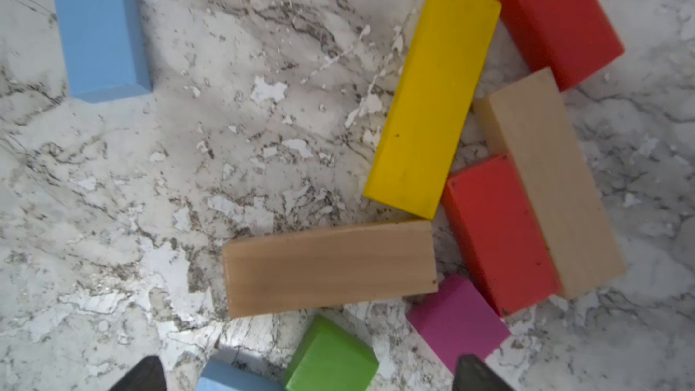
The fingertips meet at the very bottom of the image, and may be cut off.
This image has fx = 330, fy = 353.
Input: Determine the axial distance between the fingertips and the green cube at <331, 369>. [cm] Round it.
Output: 3 cm forward.
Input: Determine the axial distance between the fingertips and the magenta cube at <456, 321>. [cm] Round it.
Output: 4 cm forward.
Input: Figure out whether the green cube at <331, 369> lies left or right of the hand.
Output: Right.
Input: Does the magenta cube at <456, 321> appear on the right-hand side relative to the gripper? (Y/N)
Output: Y.
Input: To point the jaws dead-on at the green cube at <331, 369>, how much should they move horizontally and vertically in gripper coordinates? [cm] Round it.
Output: 1 cm right; 4 cm down.
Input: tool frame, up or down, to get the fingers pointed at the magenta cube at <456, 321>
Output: Down.
